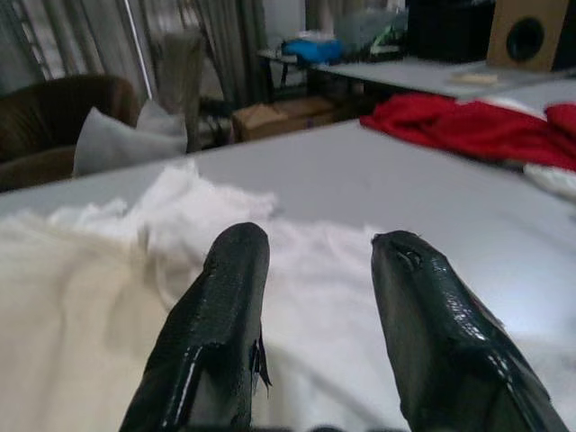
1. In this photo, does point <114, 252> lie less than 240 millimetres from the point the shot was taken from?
No
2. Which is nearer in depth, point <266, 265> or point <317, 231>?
point <266, 265>
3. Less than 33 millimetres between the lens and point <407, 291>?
No
